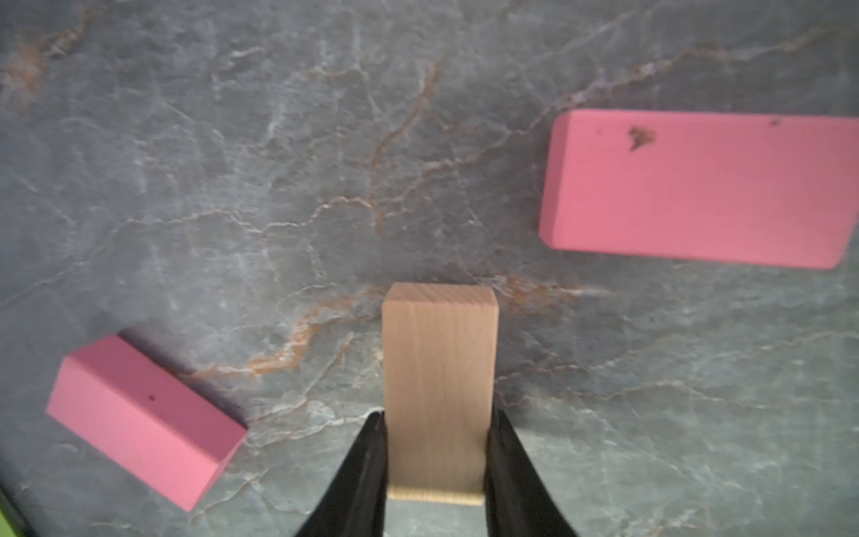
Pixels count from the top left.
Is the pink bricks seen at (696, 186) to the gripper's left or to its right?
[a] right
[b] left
[a] right
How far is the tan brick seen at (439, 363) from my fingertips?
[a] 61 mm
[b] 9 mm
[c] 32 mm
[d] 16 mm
[c] 32 mm
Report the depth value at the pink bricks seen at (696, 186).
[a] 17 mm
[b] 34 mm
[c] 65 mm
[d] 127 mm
[c] 65 mm
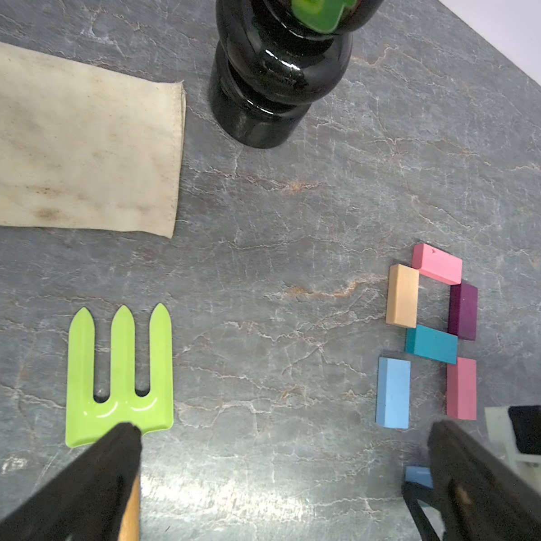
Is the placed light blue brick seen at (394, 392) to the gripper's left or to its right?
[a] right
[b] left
[a] right
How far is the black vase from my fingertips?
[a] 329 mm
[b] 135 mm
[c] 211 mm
[c] 211 mm
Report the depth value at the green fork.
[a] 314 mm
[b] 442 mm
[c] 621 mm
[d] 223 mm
[d] 223 mm
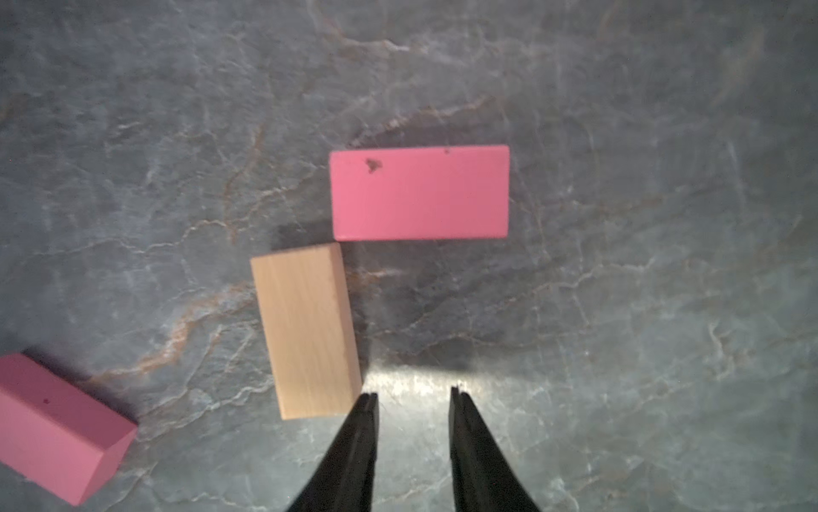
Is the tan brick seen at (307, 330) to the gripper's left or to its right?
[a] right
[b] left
[b] left
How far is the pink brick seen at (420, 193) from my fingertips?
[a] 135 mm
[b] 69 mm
[b] 69 mm
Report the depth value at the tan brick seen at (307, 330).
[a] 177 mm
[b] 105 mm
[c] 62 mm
[b] 105 mm
